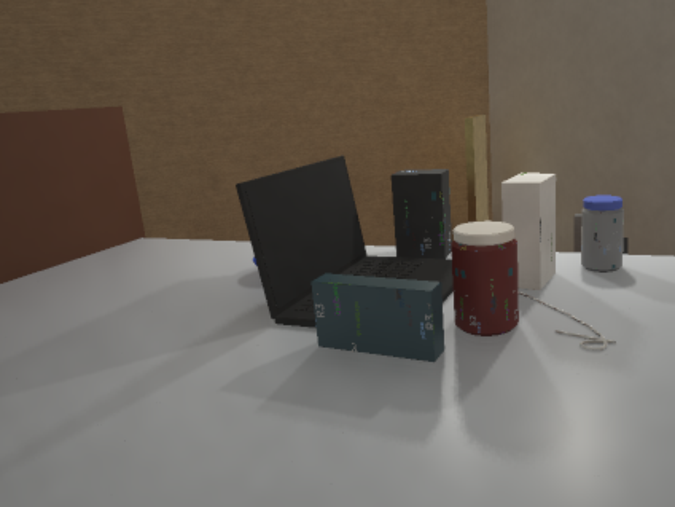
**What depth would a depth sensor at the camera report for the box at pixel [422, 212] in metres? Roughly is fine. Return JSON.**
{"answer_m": 1.09}

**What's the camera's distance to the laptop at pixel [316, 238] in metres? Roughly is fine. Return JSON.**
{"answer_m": 0.98}

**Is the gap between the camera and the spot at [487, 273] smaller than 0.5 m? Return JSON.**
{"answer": false}

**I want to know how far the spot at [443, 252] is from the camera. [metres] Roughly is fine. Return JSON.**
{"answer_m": 1.09}

